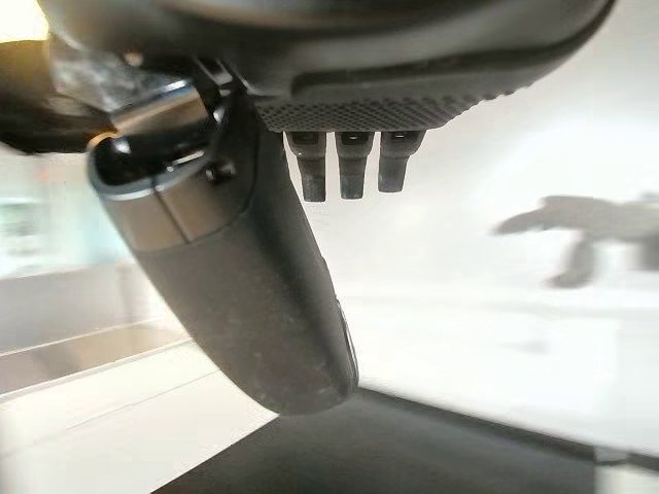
How far is the point at (228, 282) from where the picture was taken? [centimetres]
It's roughly 6.0 centimetres from the lens.

What is the distance between the camera and the point at (515, 21)? [centimetres]
I'd estimate 4.5 centimetres.

Which of the point at (314, 267) and the point at (305, 83) is at the front, depth-wise?
Pretty sure it's the point at (305, 83).

